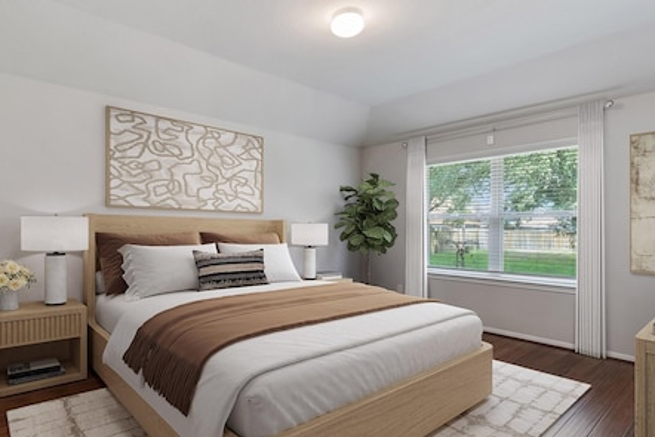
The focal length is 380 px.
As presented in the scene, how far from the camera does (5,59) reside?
254cm

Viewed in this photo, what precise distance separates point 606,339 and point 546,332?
469mm

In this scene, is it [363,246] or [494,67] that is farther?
[363,246]

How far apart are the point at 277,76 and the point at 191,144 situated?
1.08 meters

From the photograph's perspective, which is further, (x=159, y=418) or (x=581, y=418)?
(x=581, y=418)

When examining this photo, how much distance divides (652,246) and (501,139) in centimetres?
160

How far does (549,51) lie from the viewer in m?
3.44

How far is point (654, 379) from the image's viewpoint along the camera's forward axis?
1592 mm

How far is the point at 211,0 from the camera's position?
8.20ft

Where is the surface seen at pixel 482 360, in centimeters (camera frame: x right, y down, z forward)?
(93, 88, 246)

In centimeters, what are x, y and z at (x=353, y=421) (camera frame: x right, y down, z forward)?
(10, 85, 160)

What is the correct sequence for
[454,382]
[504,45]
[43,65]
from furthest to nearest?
1. [504,45]
2. [43,65]
3. [454,382]

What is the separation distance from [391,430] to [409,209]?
3426 millimetres

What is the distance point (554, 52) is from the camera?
346cm

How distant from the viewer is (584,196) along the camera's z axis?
12.6ft

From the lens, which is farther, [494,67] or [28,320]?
[494,67]

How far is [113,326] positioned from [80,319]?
1.25 feet

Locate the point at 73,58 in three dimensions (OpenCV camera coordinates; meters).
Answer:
(-1.96, -1.23, 2.76)

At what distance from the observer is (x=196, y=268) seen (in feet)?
9.25

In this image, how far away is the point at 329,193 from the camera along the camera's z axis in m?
5.14

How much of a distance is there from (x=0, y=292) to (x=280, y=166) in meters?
2.97

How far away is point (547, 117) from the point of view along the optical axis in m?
4.08

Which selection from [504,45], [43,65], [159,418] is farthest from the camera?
[504,45]
